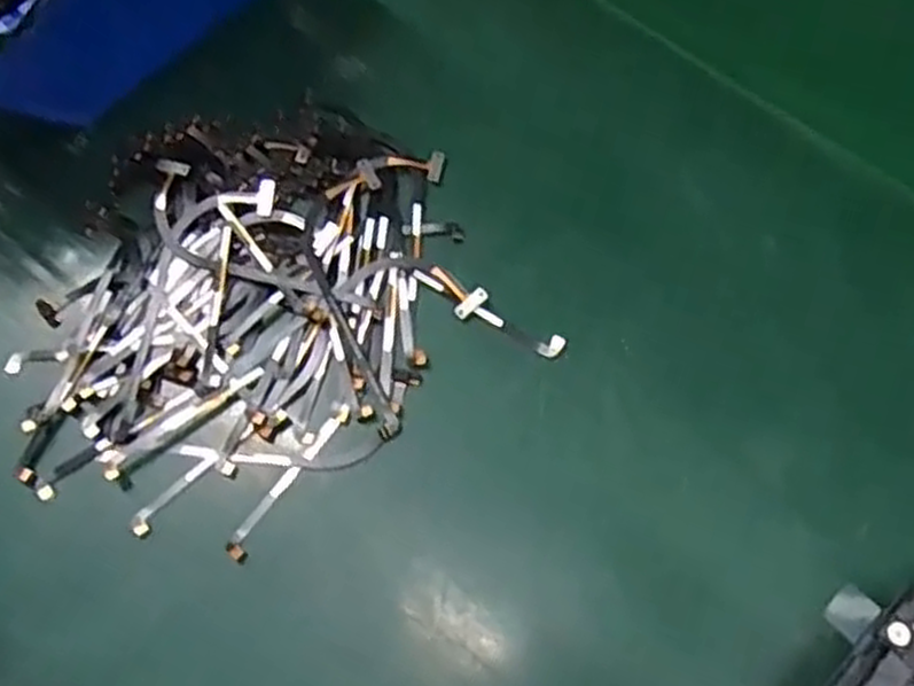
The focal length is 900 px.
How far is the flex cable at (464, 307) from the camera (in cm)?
27.1
